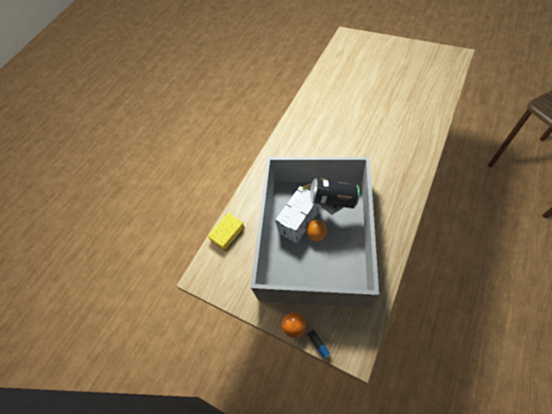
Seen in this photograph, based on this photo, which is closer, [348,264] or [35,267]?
[348,264]

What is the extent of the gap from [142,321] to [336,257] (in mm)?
1209

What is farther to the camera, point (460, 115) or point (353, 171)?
point (460, 115)

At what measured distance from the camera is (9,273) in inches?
75.15

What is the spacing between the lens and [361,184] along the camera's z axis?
1.053 metres

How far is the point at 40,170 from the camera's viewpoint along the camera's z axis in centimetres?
229.8

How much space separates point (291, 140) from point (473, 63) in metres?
1.945

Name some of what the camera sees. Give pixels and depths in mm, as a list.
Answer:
- battery [318, 344]: 813 mm
- can [335, 193]: 868 mm
- box [297, 216]: 925 mm
- sponge [226, 231]: 983 mm

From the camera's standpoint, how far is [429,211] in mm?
1812

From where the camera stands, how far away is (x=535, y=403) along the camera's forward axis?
1336mm

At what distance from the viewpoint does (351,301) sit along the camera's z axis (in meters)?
0.828

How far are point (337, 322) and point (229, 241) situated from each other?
1.231 feet

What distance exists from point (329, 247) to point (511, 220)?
1330mm

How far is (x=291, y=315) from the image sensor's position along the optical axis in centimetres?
82.6

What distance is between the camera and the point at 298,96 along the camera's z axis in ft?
4.235

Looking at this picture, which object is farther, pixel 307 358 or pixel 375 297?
pixel 307 358

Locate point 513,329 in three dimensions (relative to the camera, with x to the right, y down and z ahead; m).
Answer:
(1.056, 0.546, 1.477)

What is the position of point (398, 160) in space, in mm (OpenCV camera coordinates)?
(399, -151, 1086)
